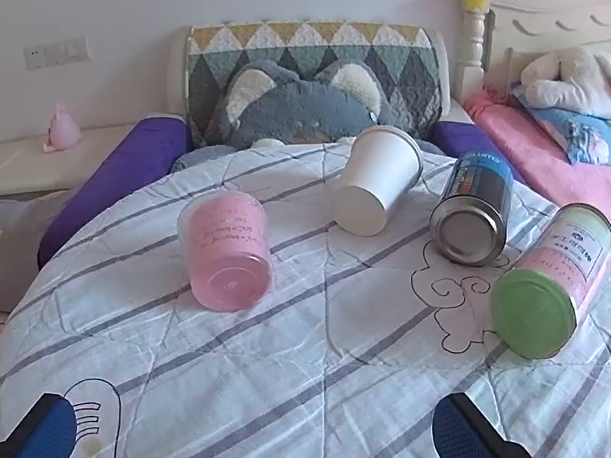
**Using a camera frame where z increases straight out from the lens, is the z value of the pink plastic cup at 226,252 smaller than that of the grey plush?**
yes

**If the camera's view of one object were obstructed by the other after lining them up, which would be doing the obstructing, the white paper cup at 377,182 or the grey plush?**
the white paper cup

